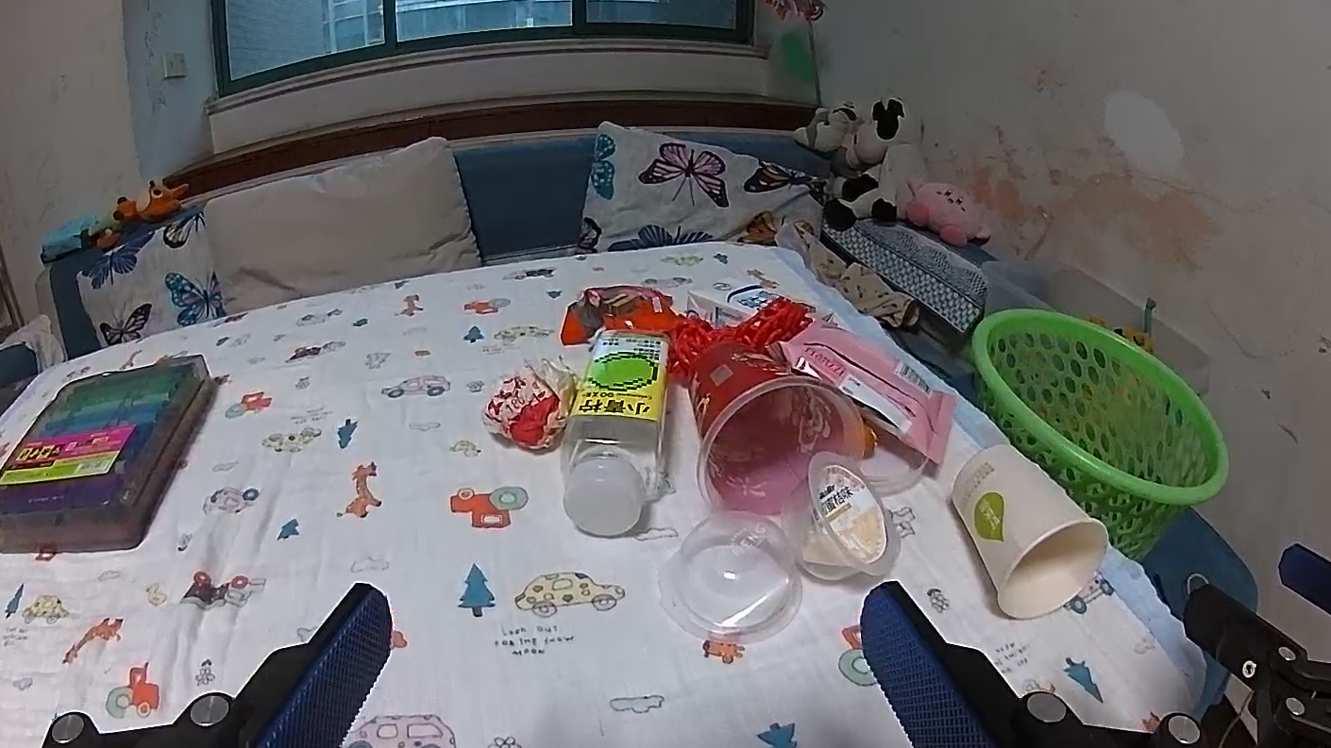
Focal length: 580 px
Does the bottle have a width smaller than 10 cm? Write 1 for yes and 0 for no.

1

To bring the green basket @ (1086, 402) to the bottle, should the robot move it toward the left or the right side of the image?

left

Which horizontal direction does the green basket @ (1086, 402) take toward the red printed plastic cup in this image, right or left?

left

